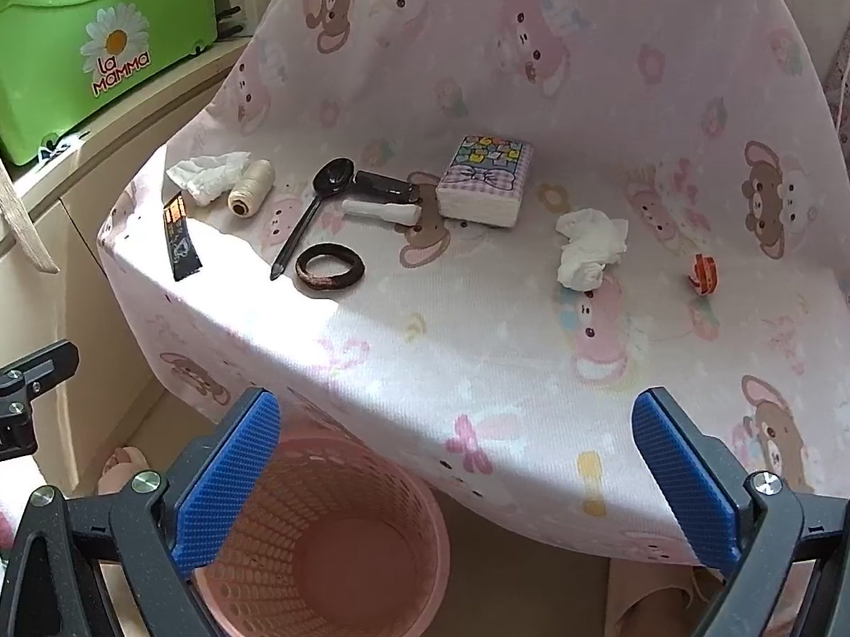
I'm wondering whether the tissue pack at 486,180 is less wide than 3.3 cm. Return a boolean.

false

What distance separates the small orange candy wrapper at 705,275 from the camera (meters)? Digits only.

0.231

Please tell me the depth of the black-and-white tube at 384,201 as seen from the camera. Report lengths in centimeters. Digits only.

29.9

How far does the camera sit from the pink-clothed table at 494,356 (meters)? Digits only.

0.214

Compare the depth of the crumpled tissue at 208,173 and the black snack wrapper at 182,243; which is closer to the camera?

black snack wrapper

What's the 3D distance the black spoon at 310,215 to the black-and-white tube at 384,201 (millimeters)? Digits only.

53

